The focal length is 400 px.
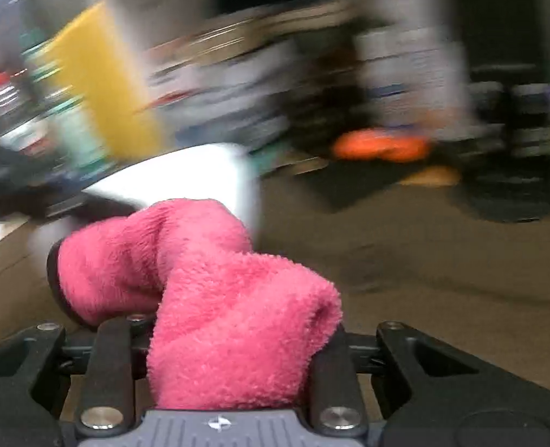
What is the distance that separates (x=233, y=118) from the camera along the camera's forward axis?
353 mm

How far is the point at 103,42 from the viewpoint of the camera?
41.6 cm

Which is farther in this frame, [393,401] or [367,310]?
[367,310]

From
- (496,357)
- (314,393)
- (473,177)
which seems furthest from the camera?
(473,177)

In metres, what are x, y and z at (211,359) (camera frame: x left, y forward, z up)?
(0.011, 0.069, -0.025)

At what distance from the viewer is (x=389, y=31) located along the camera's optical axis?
1.051 feet

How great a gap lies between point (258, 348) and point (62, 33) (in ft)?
1.888

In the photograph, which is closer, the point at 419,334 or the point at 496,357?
the point at 419,334

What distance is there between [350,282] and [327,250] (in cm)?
3.7

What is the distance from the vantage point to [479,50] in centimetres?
20.9

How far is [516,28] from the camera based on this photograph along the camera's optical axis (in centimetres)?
18.5

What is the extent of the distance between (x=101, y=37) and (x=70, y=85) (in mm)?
116

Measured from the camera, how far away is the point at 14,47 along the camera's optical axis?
871 millimetres

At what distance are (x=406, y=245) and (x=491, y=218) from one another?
2.39 inches

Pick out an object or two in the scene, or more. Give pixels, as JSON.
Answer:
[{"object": "blurred bowl", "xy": [182, 177]}]

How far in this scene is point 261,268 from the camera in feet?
0.288

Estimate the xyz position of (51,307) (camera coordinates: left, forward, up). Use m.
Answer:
(0.182, 0.291, -0.072)

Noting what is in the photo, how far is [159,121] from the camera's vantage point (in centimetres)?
43.4
